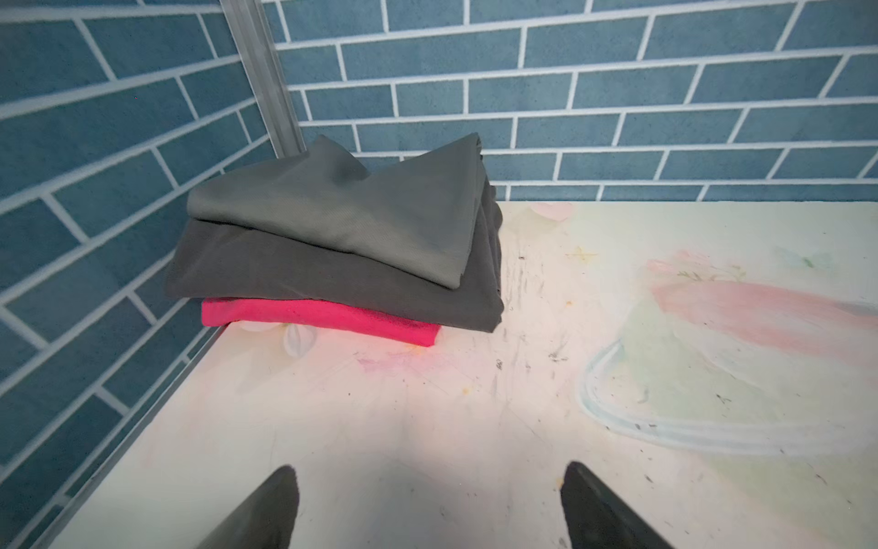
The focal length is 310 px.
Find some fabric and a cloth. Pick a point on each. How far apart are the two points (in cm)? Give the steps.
Fabric: at (221, 311), depth ~ 27.1 cm
Cloth: at (398, 216), depth ~ 27.5 cm
Difference across the image ~ 17.4 cm
Depth difference = 27.5 - 27.1 = 0.4 cm
Distance = sqrt(difference across the image**2 + depth difference**2) = sqrt(17.4**2 + 0.4**2) = 17.4 cm
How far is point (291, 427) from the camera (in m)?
0.213
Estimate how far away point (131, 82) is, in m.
0.270
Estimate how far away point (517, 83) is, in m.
0.361
